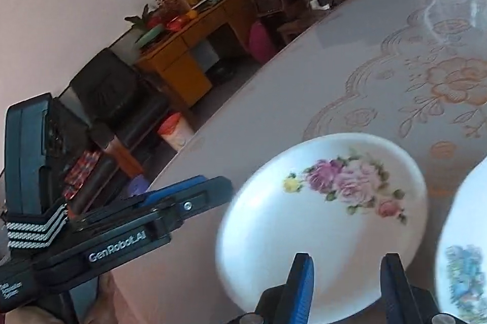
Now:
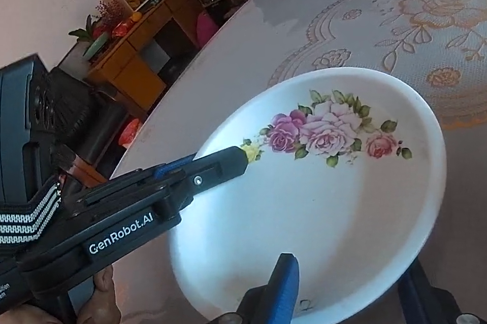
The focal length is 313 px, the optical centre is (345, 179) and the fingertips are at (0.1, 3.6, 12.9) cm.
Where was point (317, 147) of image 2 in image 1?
[343, 195]
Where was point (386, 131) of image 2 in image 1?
[396, 197]
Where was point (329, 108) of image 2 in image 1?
[360, 166]
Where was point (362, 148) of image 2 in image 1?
[375, 206]
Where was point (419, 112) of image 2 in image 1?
[415, 186]
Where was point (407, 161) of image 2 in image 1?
[402, 226]
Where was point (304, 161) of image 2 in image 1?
[331, 204]
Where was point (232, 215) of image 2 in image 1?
[268, 231]
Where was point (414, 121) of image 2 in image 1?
[411, 193]
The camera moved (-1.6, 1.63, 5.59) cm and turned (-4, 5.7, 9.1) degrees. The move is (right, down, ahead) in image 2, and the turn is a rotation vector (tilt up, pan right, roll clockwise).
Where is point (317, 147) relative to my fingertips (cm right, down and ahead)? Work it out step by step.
Match in image 1: (343, 195)
Lens distortion: small
Without the rotation = (343, 195) rotated by (4, -5.7, -9.1) degrees = (313, 176)
Disparity in y = 176 − 147 = 29 px
Pixels from centre = 176 − 179 = -3 px
Depth = (focal length × move down − pixels from centre × move ahead) / disparity = (313 × 1.63 − (-3) × 5.59) / 29 = (510.19 − (-16.77)) / 29 = 526.96 / 29 = 18.2 cm
Right of the camera = (x − centre x) × depth / focal length = (317 − 345) × 18.2 / 313 = -1.6 cm
Down from the camera = (y − centre y) × depth / focal length = (147 − 179) × 18.2 / 313 = -1.9 cm
From the fingertips = (right, down, depth) − fingertips = (-1.6, -1.9, 18.2) − (0.1, 3.6, 12.9) = (-1.7, -5.5, 5.3) cm
Between the fingers? no
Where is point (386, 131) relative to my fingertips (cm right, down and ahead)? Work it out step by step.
Match in image 1: (396, 197)
Lens distortion: small
Without the rotation = (396, 197) rotated by (4, -5.7, -9.1) degrees = (365, 169)
Disparity in y = 169 − 131 = 38 px
Pixels from centre = 169 − 179 = -10 px
Depth = (focal length × move down − pixels from centre × move ahead) / disparity = (313 × 1.63 − (-10) × 5.59) / 38 = (510.19 − (-55.9)) / 38 = 566.09 / 38 = 14.9 cm
Right of the camera = (x − centre x) × depth / focal length = (386 − 345) × 14.9 / 313 = 2.0 cm
Down from the camera = (y − centre y) × depth / focal length = (131 − 179) × 14.9 / 313 = -2.3 cm
From the fingertips = (right, down, depth) − fingertips = (2.0, -2.3, 14.9) − (0.1, 3.6, 12.9) = (1.9, -5.9, 2.0) cm
Between the fingers? no
